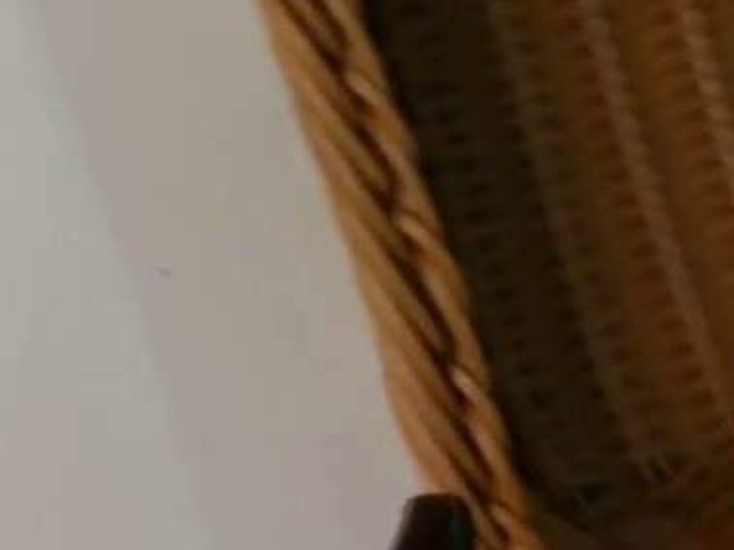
**How far away from the viewer does pixel (703, 270) sit (meters)?**
0.270 m

**How far back from the lens is pixel (636, 210) (meters)?**
0.268 m

**From where this photo was taken, how far away is pixel (471, 140) (meters)?**
0.259 m

**From the camera, how far is pixel (310, 529) (meters)?**
0.242 m

**Find the distance between pixel (581, 53) and the camera. Give it in meters.**
0.269 m

**Depth to pixel (186, 24), please. Give it in meters.**
0.248 m

**Report the depth value at pixel (28, 62). Give it in meters.**
0.239 m

**Give the 3D distance separating pixel (186, 24) and pixel (703, 270). Give it in meters.**
0.128 m

